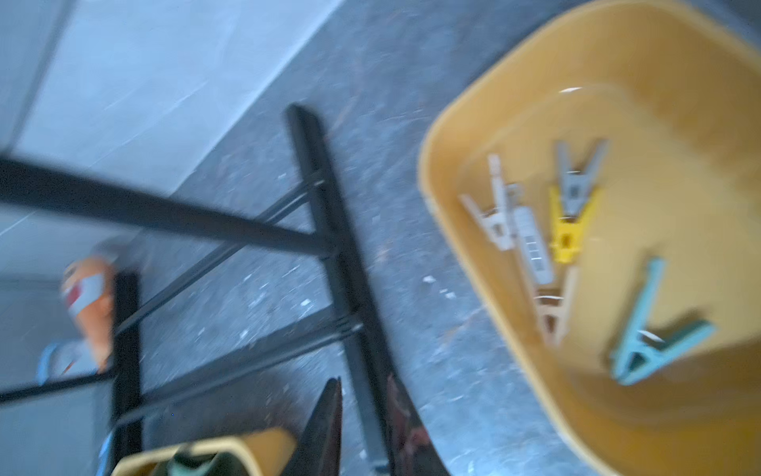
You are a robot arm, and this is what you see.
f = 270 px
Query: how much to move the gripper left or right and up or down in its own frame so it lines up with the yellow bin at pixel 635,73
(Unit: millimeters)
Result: Right 185 mm, up 101 mm
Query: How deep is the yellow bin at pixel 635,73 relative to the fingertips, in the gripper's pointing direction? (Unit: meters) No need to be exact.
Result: 0.15 m
